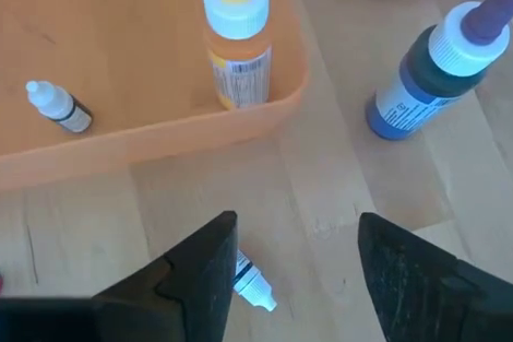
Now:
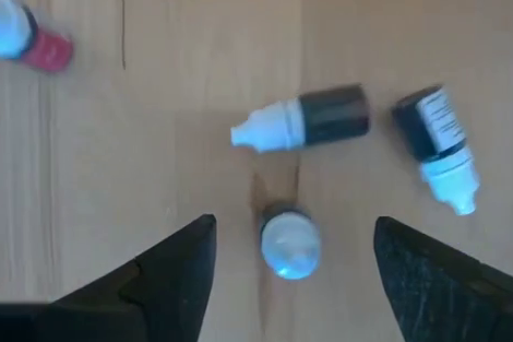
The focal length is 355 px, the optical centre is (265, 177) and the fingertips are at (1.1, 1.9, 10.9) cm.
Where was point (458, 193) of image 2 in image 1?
[260, 297]
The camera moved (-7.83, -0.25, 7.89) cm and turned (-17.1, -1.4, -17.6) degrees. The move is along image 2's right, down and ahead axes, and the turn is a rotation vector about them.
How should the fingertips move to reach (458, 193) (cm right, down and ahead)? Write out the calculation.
Match in image 1: (260, 297)
Lens distortion: small
Without the rotation = (260, 297) rotated by (17.1, 1.4, 17.6) degrees = (250, 183)
Shift in x = 250 - 458 = -208 px
Pixels from centre = 250 - 265 = -15 px
Depth = (focal length × move right - pixels from centre × move ahead) / shift = (355 × (-7.83) - (-15) × 7.89) / (-208) = (-2779.65 - (-118.35)) / (-208) = -2661.3 / (-208) = 12.8 cm
Right of the camera = (x - centre x) × depth / focal length = (458 - 265) × 12.8 / 355 = 7.0 cm
Down from the camera = (y - centre y) × depth / focal length = (193 - 177) × 12.8 / 355 = 0.6 cm
Offset = (right, down, depth) - fingertips = (7.0, 0.6, 12.8) - (1.1, 1.9, 10.9) = (5.9, -1.3, 1.9) cm
Between the fingers? no
